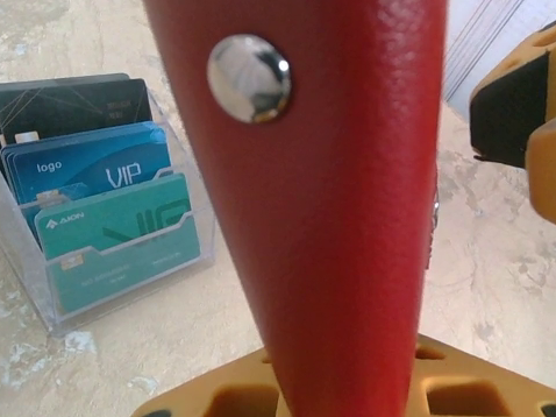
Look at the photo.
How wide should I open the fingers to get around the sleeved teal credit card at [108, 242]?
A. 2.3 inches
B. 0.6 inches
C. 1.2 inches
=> A
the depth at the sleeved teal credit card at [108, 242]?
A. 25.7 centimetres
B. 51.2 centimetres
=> A
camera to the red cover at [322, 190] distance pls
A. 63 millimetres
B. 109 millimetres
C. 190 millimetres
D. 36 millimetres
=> D
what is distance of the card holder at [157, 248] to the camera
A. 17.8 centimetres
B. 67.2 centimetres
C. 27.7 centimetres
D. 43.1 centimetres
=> C
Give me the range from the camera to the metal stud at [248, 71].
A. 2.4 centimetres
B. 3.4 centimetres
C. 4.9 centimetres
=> B
